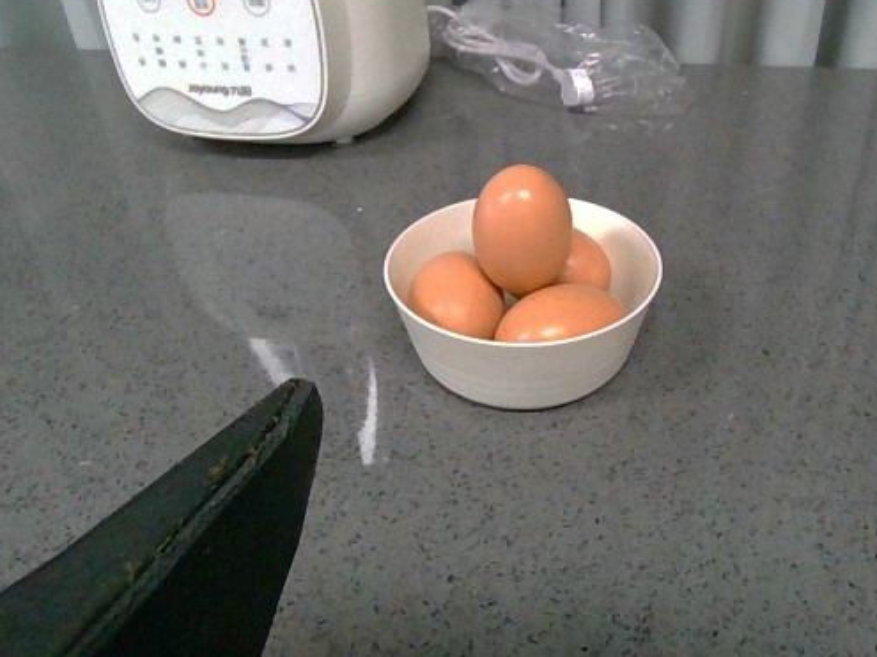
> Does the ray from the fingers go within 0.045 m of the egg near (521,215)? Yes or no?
No
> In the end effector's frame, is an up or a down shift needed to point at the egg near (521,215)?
Go down.
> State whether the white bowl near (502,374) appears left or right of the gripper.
Going by the photo, left.
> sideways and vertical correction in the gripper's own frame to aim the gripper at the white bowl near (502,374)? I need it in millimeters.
Go 21 mm left and 108 mm down.
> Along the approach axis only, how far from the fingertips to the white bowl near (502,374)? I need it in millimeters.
The white bowl near (502,374) is 130 mm ahead.
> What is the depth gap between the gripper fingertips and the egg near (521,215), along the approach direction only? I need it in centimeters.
Around 17.1 cm forward.
